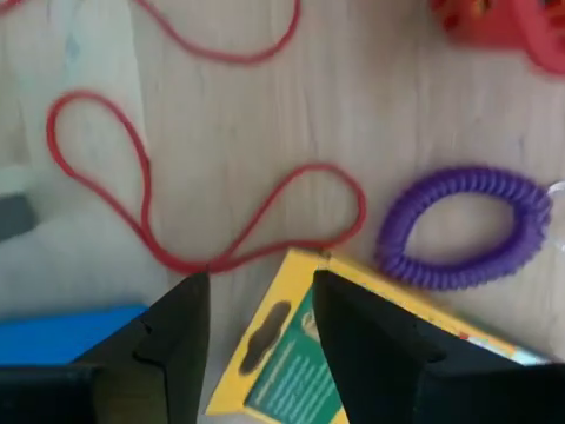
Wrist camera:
To bring the green label to the red basket at x=550, y=28, is the motion to the right or to the left in the image?
A) left B) right
-> B
To get the green label over to the purple coil, would it have to go right or left in the image?
A) left B) right
-> B
Versus the purple coil, is the red basket at x=550, y=28 closer or farther in camera depth?
A) closer B) farther
-> A
With this view, which vertical direction should the gripper go to avoid bumping into the green label?
A) down B) up
-> B
In the image, to move the red basket at x=550, y=28 to the purple coil, is the direction down or up?
A) up B) down
-> B
Hey, can you tell me whether the red basket at x=550, y=28 is closer to the camera or farther from it than the green label?
A) closer B) farther
-> A
